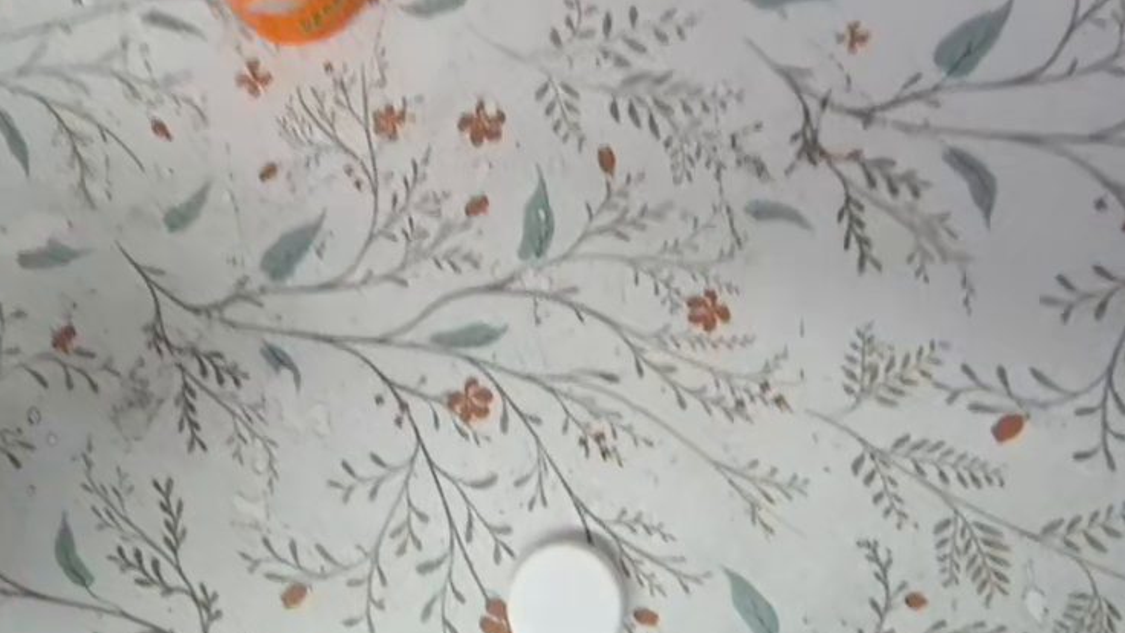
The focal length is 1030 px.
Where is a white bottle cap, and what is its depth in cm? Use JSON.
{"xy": [567, 586], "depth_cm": 35.2}
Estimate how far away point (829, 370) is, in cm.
35.0
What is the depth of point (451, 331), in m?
0.376
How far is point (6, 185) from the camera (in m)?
0.415
